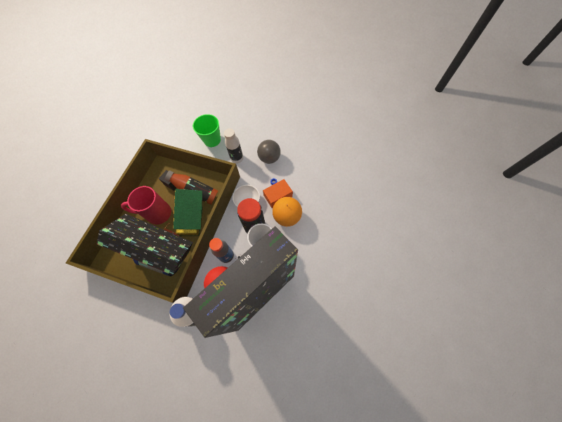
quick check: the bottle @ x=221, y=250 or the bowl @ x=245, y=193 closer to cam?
The bottle
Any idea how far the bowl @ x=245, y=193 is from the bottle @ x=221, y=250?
0.223 m
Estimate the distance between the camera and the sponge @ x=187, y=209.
0.694 m
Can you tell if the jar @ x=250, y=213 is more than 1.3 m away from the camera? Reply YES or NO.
NO
